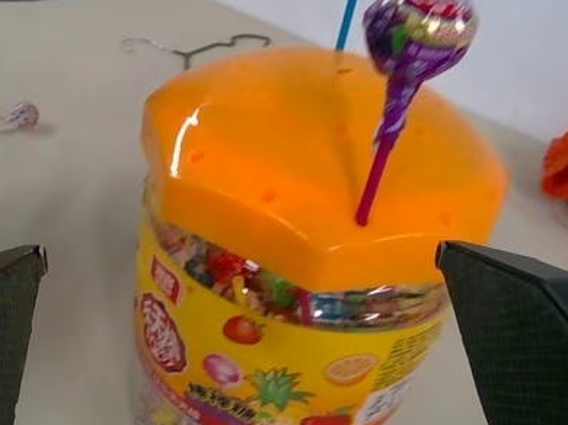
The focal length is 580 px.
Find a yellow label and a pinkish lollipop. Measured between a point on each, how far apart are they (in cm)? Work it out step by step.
Yellow label: at (267, 383), depth ≈ 22.4 cm
Pinkish lollipop: at (423, 24), depth ≈ 13.1 cm
Gap in the image plane ≈ 11.3 cm
Depth gap = 22.4 - 13.1 = 9.3 cm
Straight-line distance = √(gap in the image plane² + depth gap²) = √(11.3² + 9.3²) = 14.6 cm
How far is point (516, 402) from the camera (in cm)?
7.7
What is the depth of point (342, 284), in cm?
18.5
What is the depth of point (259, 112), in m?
0.203
